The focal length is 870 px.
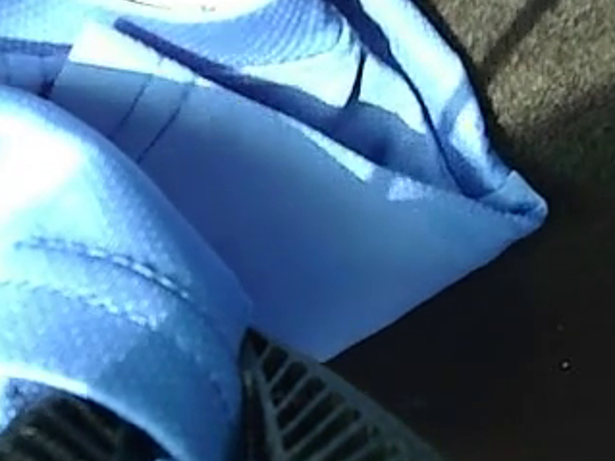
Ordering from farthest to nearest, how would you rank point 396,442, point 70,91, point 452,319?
point 452,319 → point 70,91 → point 396,442

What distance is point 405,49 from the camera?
15.8 cm

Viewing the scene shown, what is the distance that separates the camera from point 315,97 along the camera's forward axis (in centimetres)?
15.3

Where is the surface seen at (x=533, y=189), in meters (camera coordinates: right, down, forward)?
(0.044, -0.008, 0.175)

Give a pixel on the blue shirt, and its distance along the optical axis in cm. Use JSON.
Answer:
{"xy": [35, 162], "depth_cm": 11.9}

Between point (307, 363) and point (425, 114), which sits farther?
point (425, 114)

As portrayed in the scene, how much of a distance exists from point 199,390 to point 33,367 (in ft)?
0.070

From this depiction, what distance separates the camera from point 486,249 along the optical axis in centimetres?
17.6

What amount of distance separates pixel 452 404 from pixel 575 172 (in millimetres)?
65

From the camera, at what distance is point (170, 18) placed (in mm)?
141

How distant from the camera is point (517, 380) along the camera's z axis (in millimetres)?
205

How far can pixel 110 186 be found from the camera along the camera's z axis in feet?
0.389

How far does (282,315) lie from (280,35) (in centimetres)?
5.9

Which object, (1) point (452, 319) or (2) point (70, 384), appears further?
(1) point (452, 319)

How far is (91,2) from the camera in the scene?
0.447 feet

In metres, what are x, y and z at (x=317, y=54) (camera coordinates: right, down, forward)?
(0.002, -0.030, 0.150)

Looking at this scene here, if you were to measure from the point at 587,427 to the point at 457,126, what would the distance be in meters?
0.092

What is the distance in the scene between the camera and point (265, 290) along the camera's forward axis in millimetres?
174
